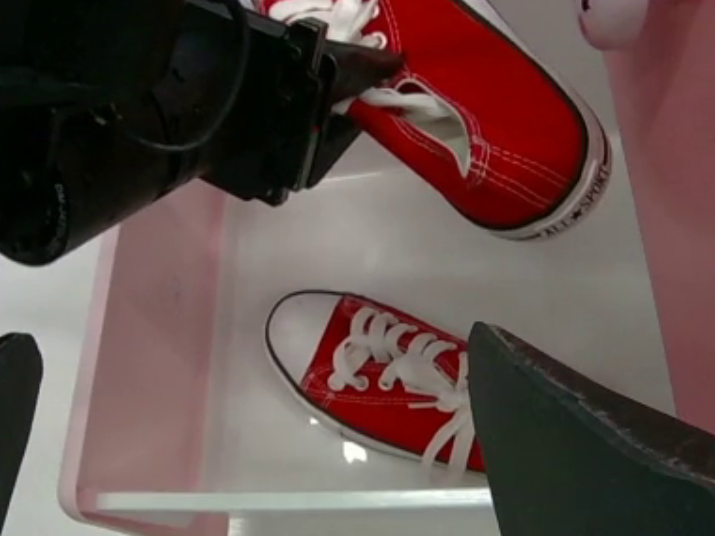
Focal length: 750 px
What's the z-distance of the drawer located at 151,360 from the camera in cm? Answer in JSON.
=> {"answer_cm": 43.0}
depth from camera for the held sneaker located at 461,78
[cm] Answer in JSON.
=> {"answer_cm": 31.3}
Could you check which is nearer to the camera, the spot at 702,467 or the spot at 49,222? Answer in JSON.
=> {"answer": "spot at 702,467"}
